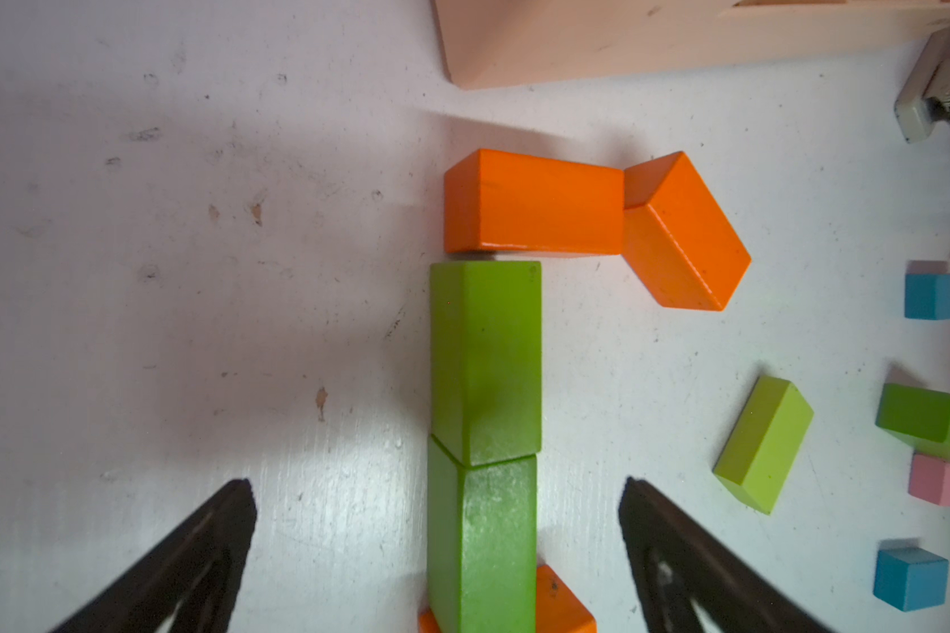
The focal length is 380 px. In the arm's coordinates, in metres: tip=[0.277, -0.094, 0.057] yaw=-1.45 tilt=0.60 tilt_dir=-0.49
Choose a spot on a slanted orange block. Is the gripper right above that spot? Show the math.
Slanted orange block: at (561, 612)
Where the gripper would land: (385, 437)
Gap right in the image ≈ 0.062 m
Gap up in the image ≈ -0.063 m
Image right, in the arm's axes = (cos(yaw), sin(yaw)) = (cos(-1.45), sin(-1.45)) = (0.121, -0.993)
Image up, in the arm's axes = (-sin(yaw), cos(yaw)) = (0.993, 0.121)
Move = gap right × image right + gap up × image up = 0.062 × (0.121, -0.993) + (-0.063) × (0.993, 0.121) = (-0.055, -0.069) m
New position = tip + move = (0.277, -0.094) + (-0.055, -0.069) = (0.222, -0.163) m
Length of the move = √((-0.055)² + (-0.069)²) = 0.088 m
Lined up (within 0.02 m)? 0.088 ≥ 0.02, so no
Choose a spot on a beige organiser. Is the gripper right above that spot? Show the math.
Beige organiser: at (539, 16)
Where the gripper would land: (385, 437)
Gap right in the image ≈ 0.027 m
Gap up in the image ≈ 0.117 m
Image right, in the arm's axes = (cos(yaw), sin(yaw)) = (cos(-1.45), sin(-1.45)) = (0.121, -0.993)
Image up, in the arm's axes = (-sin(yaw), cos(yaw)) = (0.993, 0.121)
Move = gap right × image right + gap up × image up = 0.027 × (0.121, -0.993) + 0.117 × (0.993, 0.121) = (0.119, -0.013) m
New position = tip + move = (0.277, -0.094) + (0.119, -0.013) = (0.396, -0.107) m
Length of the move = √(0.119² + (-0.013)²) = 0.120 m
Lined up (within 0.02 m)? 0.120 ≥ 0.02, so no
